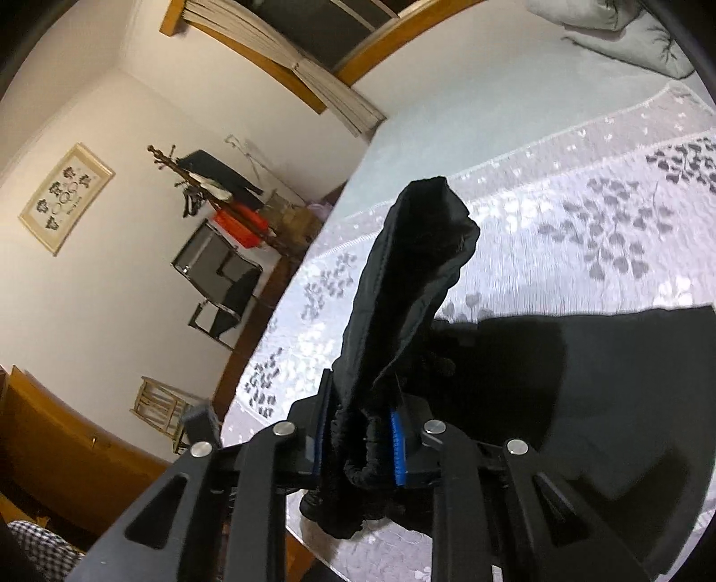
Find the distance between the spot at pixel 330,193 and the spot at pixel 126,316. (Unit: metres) About 2.28 m
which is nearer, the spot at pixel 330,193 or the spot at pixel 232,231 The spot at pixel 232,231
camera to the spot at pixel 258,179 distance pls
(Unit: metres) About 2.43 m
